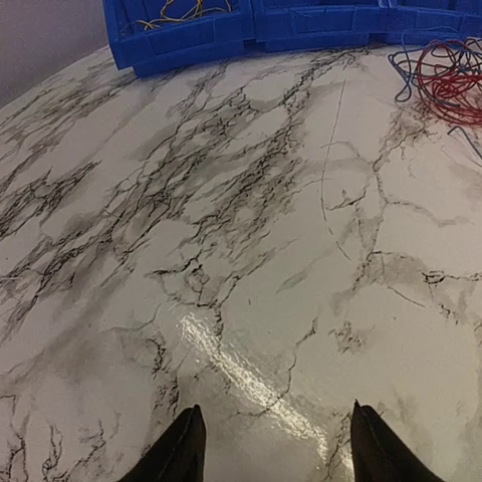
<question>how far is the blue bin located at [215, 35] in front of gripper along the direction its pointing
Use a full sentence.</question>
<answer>In the gripper's forward direction, the gap from the tips to the blue bin located at [215, 35] measures 30.3 centimeters.</answer>
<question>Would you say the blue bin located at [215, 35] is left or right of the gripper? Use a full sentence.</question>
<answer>To line up with the blue bin located at [215, 35], the gripper must shift left.</answer>
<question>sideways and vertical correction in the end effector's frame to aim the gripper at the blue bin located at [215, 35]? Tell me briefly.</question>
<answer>You'd move 6.3 centimeters to the left and 16.2 centimeters up.</answer>
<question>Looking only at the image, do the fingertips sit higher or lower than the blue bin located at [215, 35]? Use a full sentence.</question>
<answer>The fingertips are lower in the image.</answer>
